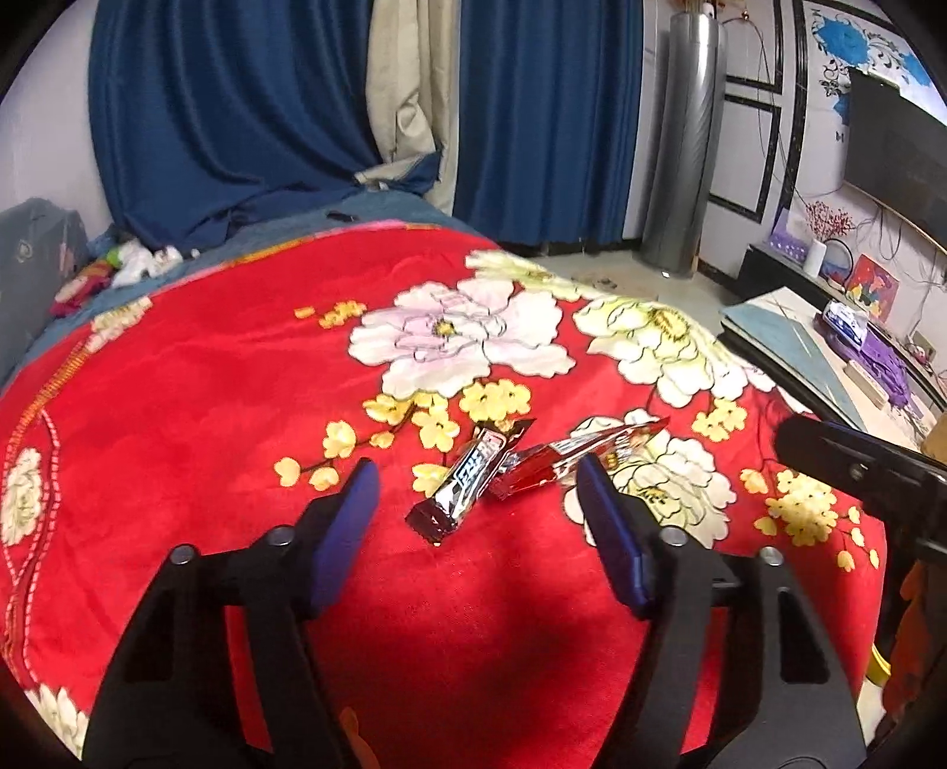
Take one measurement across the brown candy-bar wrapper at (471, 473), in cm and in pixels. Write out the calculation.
Real size ≈ 1.8 cm
Edge pixels: (457, 461), (486, 486)
Size in pixels = √((486 − 457)² + (486 − 461)²) = 38 px
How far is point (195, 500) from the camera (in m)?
0.141
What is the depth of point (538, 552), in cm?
15.2
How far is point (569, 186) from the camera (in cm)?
175.2
